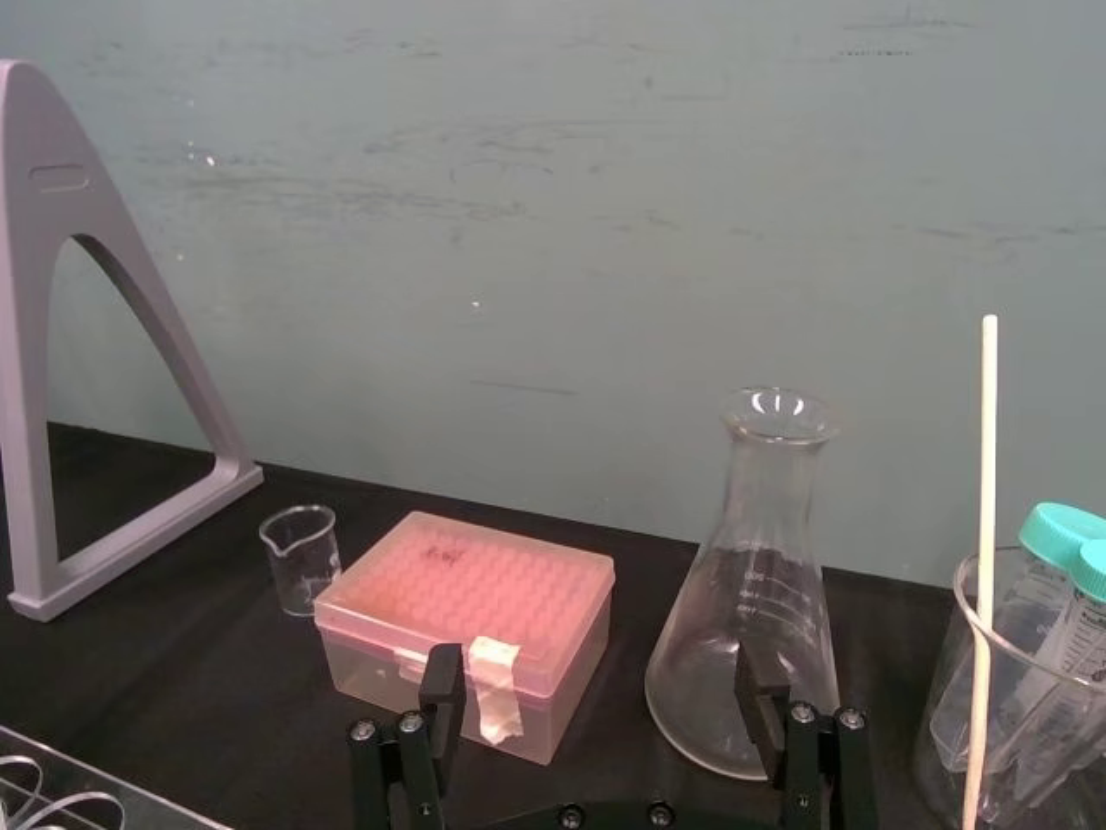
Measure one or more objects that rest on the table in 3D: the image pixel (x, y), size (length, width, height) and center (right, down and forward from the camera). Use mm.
pink pipette tip box: [531, 618], [114, 81, 56], [-37, 102, 314] mm

